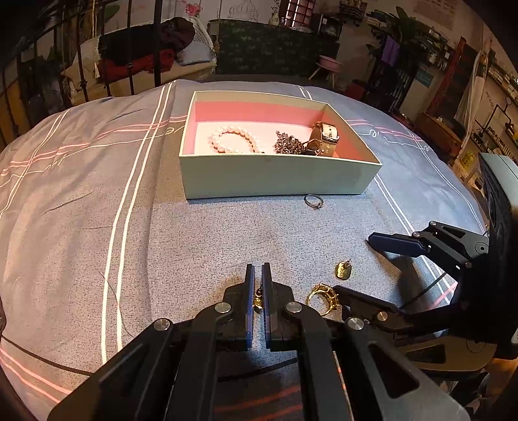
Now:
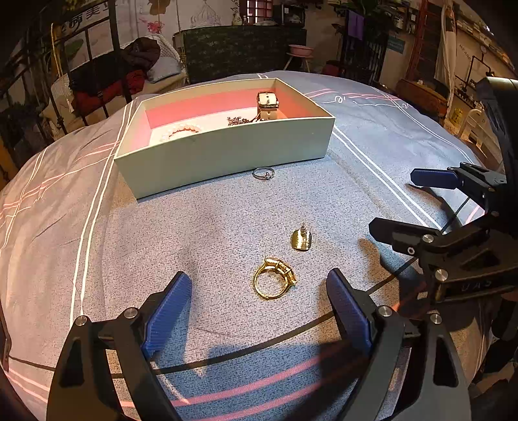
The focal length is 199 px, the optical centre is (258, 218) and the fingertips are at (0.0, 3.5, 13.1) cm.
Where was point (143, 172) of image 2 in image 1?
[207, 177]
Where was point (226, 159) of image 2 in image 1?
[288, 183]
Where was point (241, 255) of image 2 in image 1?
[299, 278]
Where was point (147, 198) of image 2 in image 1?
[199, 201]
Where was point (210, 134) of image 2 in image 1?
[282, 158]
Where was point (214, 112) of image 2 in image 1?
[264, 122]
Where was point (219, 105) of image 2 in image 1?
[269, 116]
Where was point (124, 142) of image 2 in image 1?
[186, 139]
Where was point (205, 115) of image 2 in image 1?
[254, 122]
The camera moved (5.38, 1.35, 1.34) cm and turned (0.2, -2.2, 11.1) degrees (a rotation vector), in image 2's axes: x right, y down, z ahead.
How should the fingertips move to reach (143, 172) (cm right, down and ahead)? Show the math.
In image 1: (207, 177)
Lens distortion: too large to triangulate
Depth ~ 14.2 cm
Right of the camera ~ -9.6 cm
Down from the camera ~ -3.8 cm
Offset = (right, down, depth) - fingertips = (-9.6, -3.8, 14.2) - (0.0, 3.5, 13.1) = (-9.6, -7.3, 1.1) cm
Between the fingers? no
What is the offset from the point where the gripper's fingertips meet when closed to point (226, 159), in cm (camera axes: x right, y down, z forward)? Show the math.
In image 1: (288, 183)
Lens distortion: small
With the camera's turn undone = (288, 183) rotated by (-0.2, 2.2, -11.1) degrees = (288, 178)
Disparity in x = 288 - 226 = 62 px
Pixels from centre = 288 - 258 = 30 px
Depth = (focal length * move right - pixels from centre * move ahead) / disparity = (199 * 5.38 - 30 * 1.34) / 62 = (1070.62 - 40.2) / 62 = 1030.42 / 62 = 16.6 cm
Right of the camera ~ -2.8 cm
Down from the camera ~ -5.1 cm
Offset = (right, down, depth) - fingertips = (-2.8, -5.1, 16.6) - (0.0, 3.5, 13.1) = (-2.8, -8.6, 3.5) cm
Between the fingers? no
